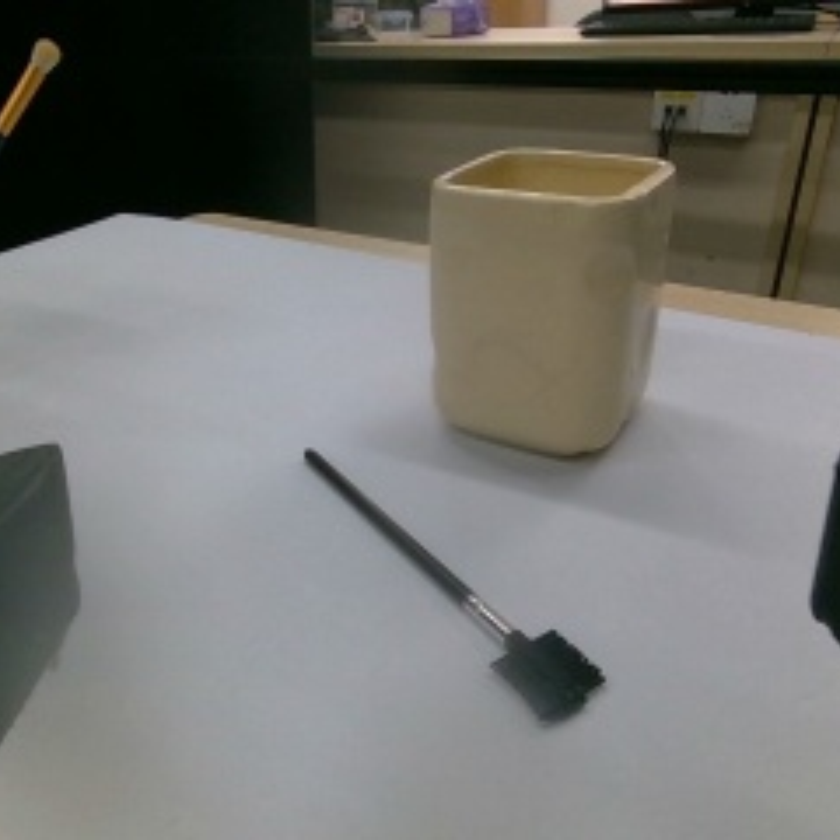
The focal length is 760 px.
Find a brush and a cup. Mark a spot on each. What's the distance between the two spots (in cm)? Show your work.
Brush: at (547, 670), depth ≈ 22.0 cm
Cup: at (551, 218), depth ≈ 26.9 cm
Difference in the image plane ≈ 14.5 cm
Depth difference = 26.9 − 22.0 = 4.9 cm
Straight-line distance = √(difference in the image plane² + depth difference²) = √(14.5² + 4.9²) = 15.3 cm
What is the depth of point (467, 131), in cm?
159.8
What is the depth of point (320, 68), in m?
1.33
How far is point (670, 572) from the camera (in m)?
0.26
